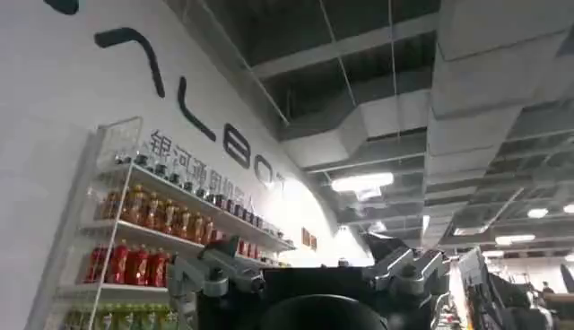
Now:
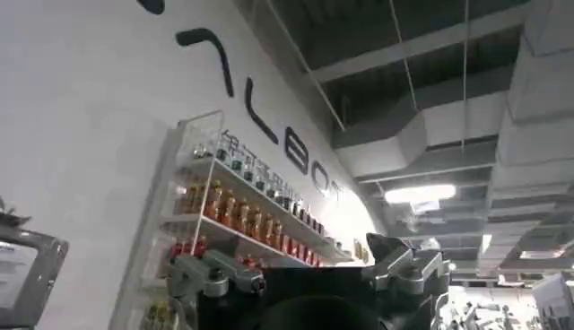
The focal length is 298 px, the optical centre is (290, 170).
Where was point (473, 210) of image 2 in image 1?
[411, 194]
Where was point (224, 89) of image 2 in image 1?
[153, 89]
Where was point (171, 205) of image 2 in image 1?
[91, 211]
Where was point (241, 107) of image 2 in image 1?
[173, 107]
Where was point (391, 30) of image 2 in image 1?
[325, 30]
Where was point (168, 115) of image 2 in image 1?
[86, 120]
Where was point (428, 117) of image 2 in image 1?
[365, 111]
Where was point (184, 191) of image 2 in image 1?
[104, 197]
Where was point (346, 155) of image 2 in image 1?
[292, 147]
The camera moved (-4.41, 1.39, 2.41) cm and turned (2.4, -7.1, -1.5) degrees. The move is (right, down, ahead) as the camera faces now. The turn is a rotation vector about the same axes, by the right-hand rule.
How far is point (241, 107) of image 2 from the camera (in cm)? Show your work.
In image 1: (173, 107)
Lens distortion: small
With the camera's turn undone = (173, 107) rotated by (-2.4, 7.1, 1.5) degrees = (216, 120)
Shift in x = 216 - 241 = -25 px
Pixels from centre = 216 - 290 = -74 px
Depth = (focal length * move right - pixels from centre * move ahead) / shift = (298 * (-4.41) - (-74) * 2.41) / (-25) = (-1314.18 - (-178.34)) / (-25) = -1135.84 / (-25) = 45.4 cm
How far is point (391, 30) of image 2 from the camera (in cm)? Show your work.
In image 1: (325, 30)
Lens distortion: small
With the camera's turn undone = (325, 30) rotated by (-2.4, 7.1, 1.5) degrees = (366, 43)
Shift in x = 366 - 391 = -25 px
Pixels from centre = 366 - 290 = 76 px
Depth = (focal length * move right - pixels from centre * move ahead) / shift = (298 * (-4.41) - 76 * 2.41) / (-25) = (-1314.18 - 183.16) / (-25) = -1497.34 / (-25) = 59.9 cm
